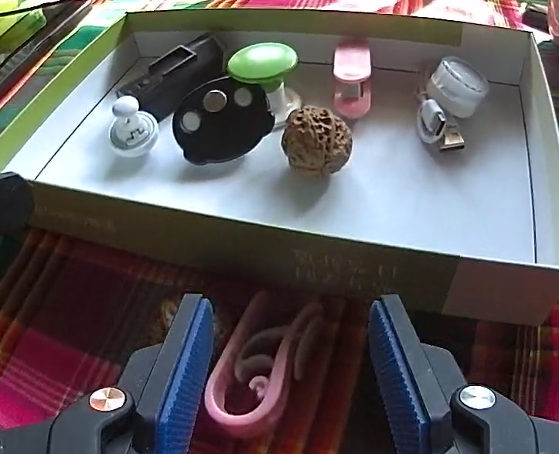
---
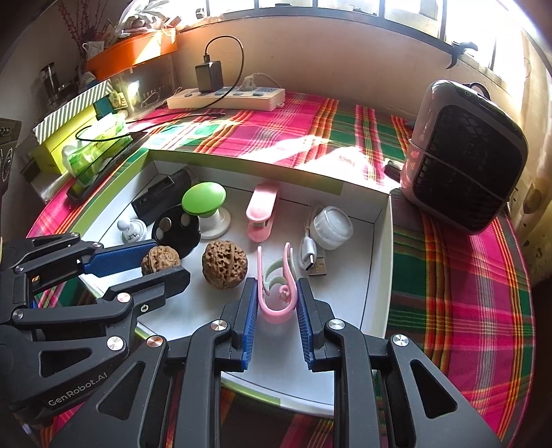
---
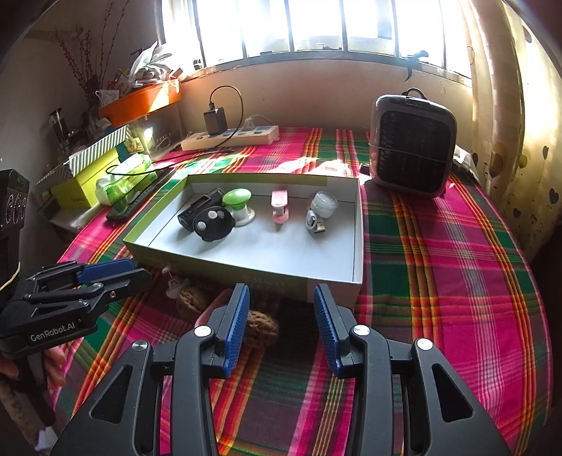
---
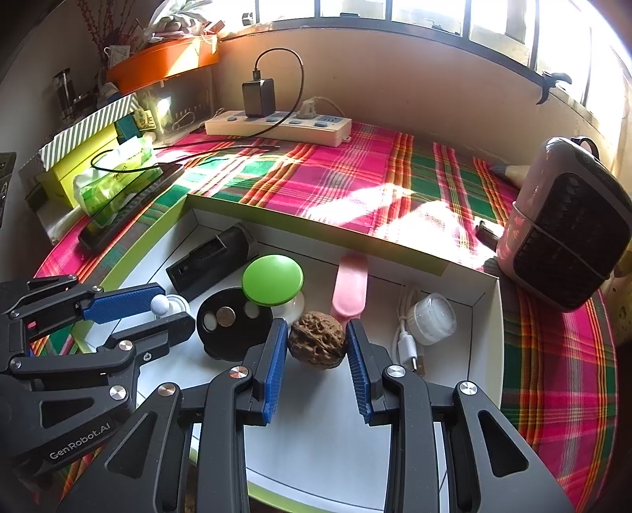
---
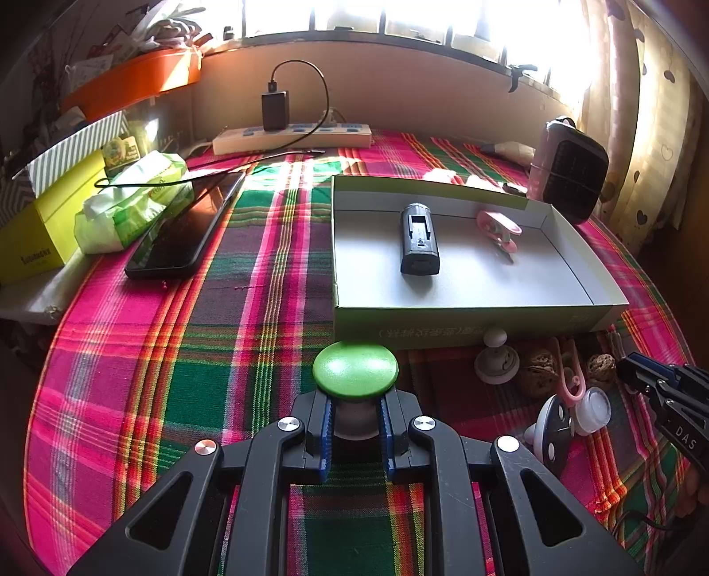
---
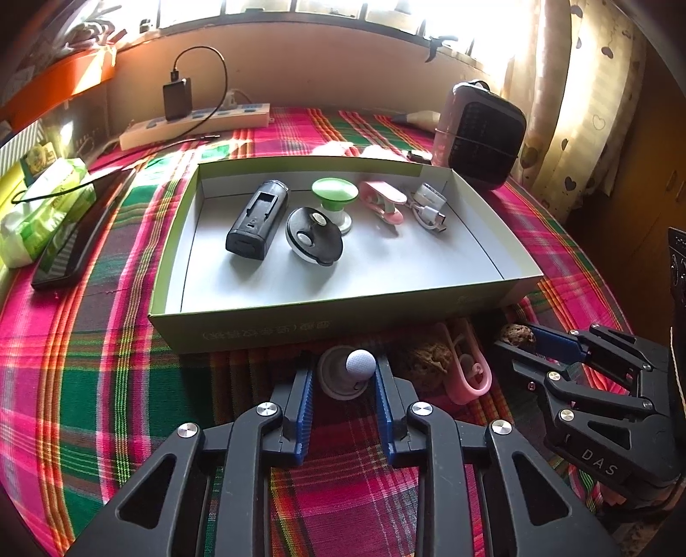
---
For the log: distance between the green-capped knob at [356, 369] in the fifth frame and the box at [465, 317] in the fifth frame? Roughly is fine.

6 cm

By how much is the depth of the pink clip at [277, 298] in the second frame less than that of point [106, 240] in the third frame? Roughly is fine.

15 cm

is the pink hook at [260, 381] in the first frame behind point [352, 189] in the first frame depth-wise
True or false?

false

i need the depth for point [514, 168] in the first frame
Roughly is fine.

19 cm

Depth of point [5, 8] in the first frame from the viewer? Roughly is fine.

34 cm

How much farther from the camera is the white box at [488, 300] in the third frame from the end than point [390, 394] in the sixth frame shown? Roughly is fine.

4 cm

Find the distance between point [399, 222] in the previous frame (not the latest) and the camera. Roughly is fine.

23 cm

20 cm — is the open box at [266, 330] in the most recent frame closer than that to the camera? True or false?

true

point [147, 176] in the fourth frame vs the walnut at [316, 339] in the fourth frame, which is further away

point [147, 176] in the fourth frame

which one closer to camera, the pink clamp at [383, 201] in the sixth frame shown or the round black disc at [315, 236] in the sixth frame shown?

the round black disc

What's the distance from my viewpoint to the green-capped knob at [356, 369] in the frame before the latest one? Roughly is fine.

10 cm

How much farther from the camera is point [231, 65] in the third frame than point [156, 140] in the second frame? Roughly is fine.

20 cm

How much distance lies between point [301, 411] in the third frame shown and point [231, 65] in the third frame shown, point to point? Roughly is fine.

72 cm

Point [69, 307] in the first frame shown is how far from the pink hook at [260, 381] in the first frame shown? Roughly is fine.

9 cm

